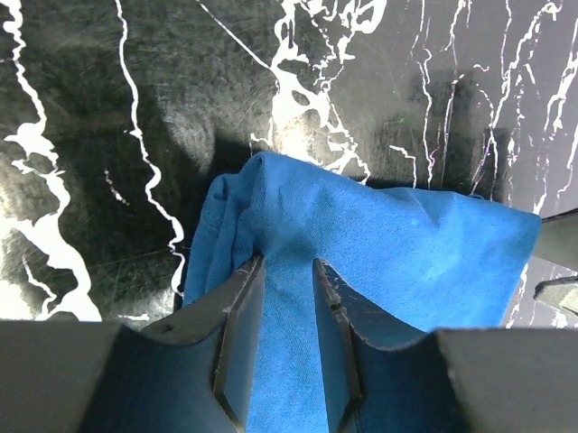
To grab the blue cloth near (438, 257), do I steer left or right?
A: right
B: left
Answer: A: right
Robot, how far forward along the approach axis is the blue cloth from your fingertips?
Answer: 2.7 cm
